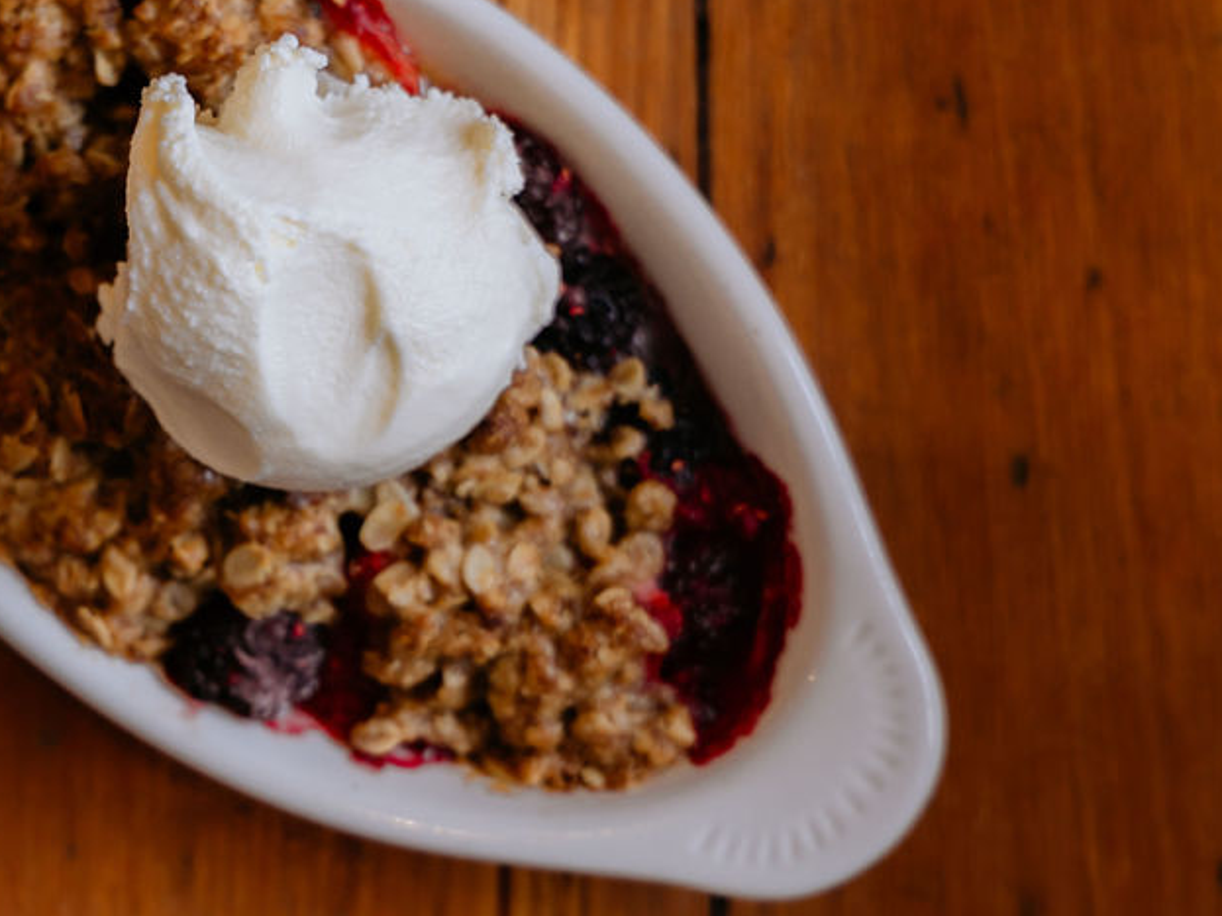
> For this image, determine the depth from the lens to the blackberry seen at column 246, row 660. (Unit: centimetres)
34.5 cm
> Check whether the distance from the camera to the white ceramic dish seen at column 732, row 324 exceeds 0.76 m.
no
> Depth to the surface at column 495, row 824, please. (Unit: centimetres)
34.9 cm
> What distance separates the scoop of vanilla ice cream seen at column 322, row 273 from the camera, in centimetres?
31.5 cm
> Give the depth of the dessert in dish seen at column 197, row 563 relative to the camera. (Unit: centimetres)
34.0 cm
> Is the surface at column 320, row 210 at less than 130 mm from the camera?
no
